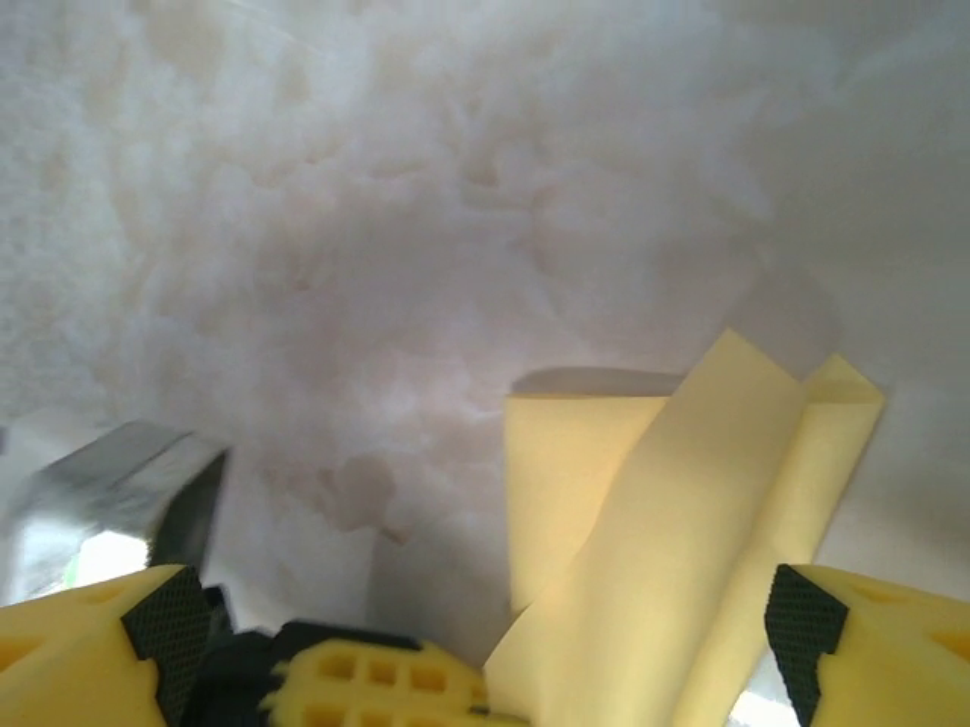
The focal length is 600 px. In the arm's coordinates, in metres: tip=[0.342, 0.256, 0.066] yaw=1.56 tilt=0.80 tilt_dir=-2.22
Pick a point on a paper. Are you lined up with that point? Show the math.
Paper: at (658, 511)
Spot straight below the gripper: (626, 529)
Offset right in the image ≈ 0.007 m
Offset up in the image ≈ 0.005 m
Image right, in the arm's axes = (cos(yaw), sin(yaw)) = (cos(1.56), sin(1.56)) = (0.011, 1.000)
Image up, in the arm's axes = (-sin(yaw), cos(yaw)) = (-1.000, 0.011)
Move = offset right × image right + offset up × image up = 0.007 × (0.011, 1.000) + 0.005 × (-1.000, 0.011) = (-0.005, 0.007) m
Goal = tip + move = (0.342, 0.256) + (-0.005, 0.007) = (0.337, 0.263) m
Distance to move = √((-0.005)² + 0.007²) = 0.009 m
Lined up (within 0.02 m)? 0.009 < 0.02, so yes
